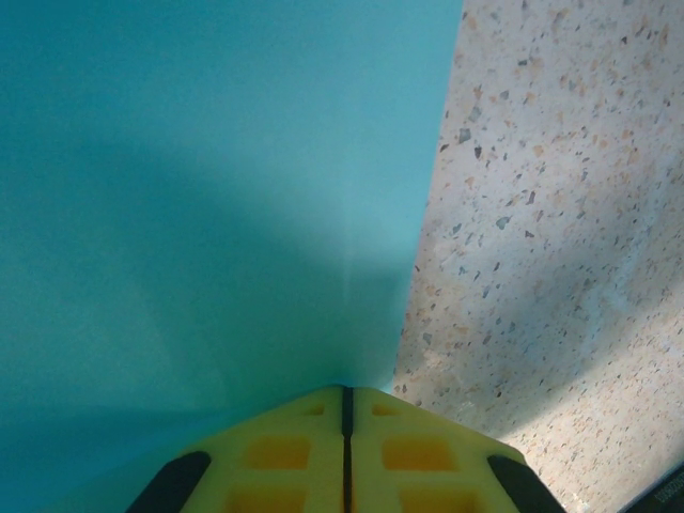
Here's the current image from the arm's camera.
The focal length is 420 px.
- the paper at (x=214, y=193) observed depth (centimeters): 6.1
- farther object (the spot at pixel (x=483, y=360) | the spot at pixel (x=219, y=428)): spot at pixel (x=483, y=360)
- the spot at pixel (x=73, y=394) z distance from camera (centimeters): 6.2
